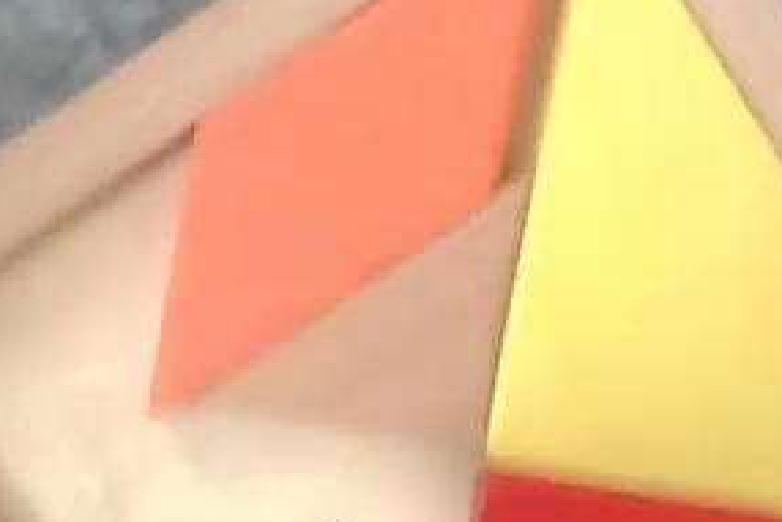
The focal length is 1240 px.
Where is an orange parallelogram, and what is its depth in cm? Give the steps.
Position in the image: (356, 140)
Edge pixels: (292, 51), (424, 245)
Apparent size = √((424 − 292)² + (245 − 51)²) = 235 px
Actual size ≈ 2.7 cm
Depth = focal length × actual size ÷ apparent size = 1240 × 2.7 ÷ 235 = 14.2 cm
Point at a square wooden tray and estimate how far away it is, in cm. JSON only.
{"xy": [192, 83], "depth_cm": 14.5}
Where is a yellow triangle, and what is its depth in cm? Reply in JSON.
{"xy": [698, 277], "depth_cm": 15.0}
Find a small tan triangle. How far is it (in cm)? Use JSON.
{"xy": [384, 345], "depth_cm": 15.1}
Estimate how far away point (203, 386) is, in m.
0.152
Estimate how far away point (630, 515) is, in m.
0.152
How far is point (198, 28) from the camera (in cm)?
14.4
